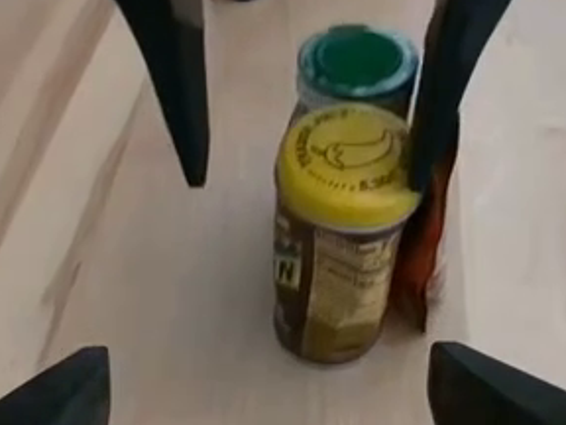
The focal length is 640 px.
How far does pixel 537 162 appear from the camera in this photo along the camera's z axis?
36.6cm

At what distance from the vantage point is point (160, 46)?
190 mm

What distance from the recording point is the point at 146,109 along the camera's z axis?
0.391 meters

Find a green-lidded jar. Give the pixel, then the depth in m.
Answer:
(358, 65), 0.245 m

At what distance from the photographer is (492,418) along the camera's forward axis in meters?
0.088

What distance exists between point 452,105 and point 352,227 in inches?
1.85

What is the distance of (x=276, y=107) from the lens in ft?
1.290

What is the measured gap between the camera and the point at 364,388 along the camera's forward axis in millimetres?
273

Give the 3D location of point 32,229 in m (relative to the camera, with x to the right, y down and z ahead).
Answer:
(-0.134, 0.009, 0.325)

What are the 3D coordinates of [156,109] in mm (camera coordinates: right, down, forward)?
(-79, -63, 391)

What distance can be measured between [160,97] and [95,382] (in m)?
0.122

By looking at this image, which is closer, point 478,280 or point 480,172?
point 478,280

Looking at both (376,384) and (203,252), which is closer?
(376,384)

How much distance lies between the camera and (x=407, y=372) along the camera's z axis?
0.279 meters

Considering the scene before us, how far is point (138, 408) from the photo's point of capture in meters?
0.262

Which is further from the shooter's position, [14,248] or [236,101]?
[236,101]

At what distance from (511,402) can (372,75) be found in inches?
6.85

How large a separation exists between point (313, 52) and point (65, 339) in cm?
16.7

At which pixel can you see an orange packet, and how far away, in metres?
[433,250], 0.241 metres
